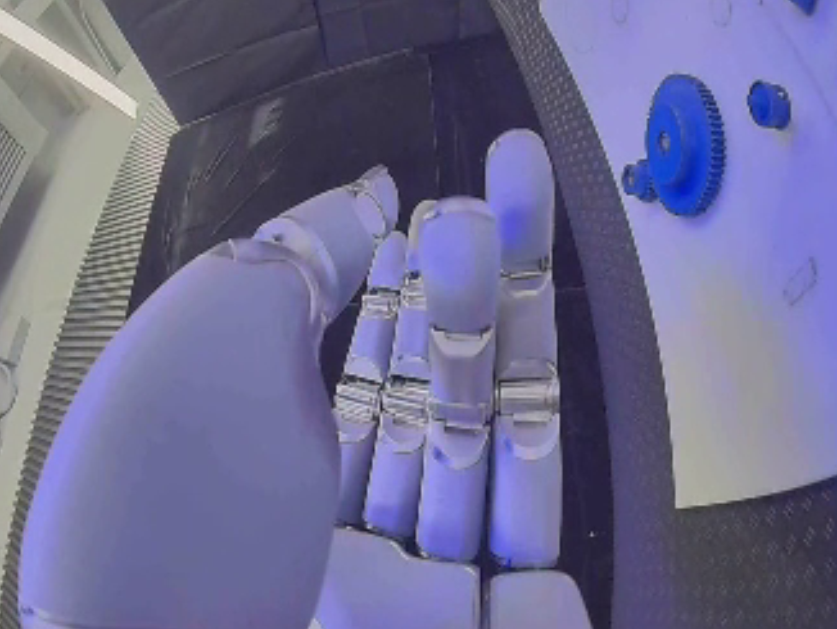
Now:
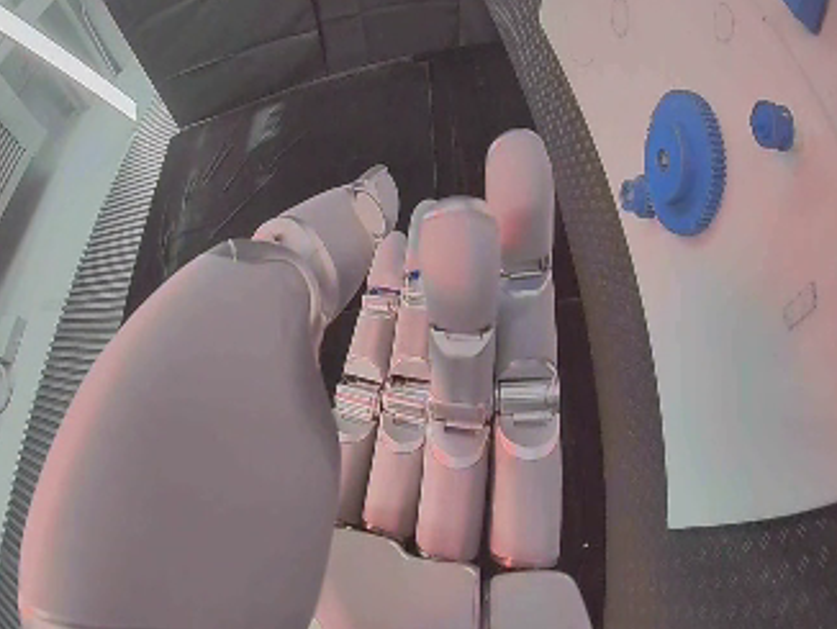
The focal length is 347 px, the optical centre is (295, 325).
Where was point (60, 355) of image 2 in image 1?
[65, 355]
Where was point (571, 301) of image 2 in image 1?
[574, 290]
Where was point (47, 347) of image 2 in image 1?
[52, 348]
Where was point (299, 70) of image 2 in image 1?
[299, 65]
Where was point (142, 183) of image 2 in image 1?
[143, 182]
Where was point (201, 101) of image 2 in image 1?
[201, 98]
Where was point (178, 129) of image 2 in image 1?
[179, 126]
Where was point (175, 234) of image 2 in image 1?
[178, 232]
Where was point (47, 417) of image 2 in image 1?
[53, 417]
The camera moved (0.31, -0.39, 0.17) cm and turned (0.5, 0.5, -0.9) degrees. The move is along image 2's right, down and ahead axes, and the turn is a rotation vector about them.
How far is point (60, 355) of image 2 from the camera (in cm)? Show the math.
Match in image 1: (65, 355)
Lens distortion: too large to triangulate
Depth ≈ 118.4 cm
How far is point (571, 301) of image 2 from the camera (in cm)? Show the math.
Match in image 1: (574, 290)
Lens distortion: too large to triangulate
Depth ≈ 63.6 cm
